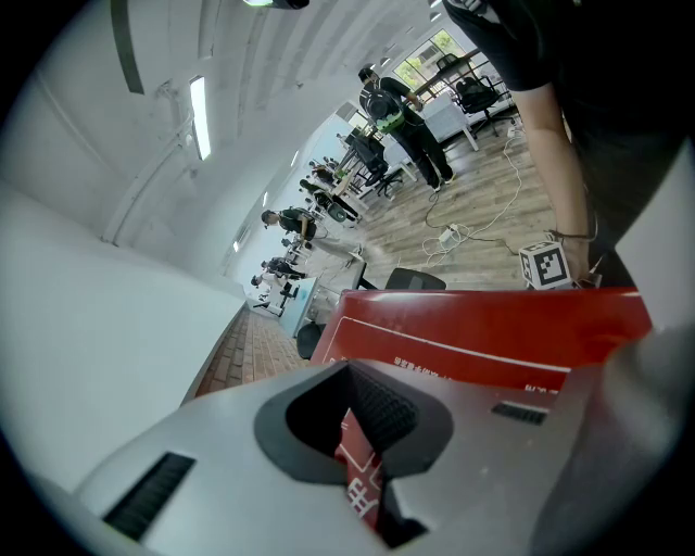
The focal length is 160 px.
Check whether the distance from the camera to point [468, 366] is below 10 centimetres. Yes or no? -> yes
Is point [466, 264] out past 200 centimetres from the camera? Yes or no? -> no
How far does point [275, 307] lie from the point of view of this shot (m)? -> ~2.886 metres
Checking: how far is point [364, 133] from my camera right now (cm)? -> ~293.4 centimetres
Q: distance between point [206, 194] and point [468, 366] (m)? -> ~3.662 metres
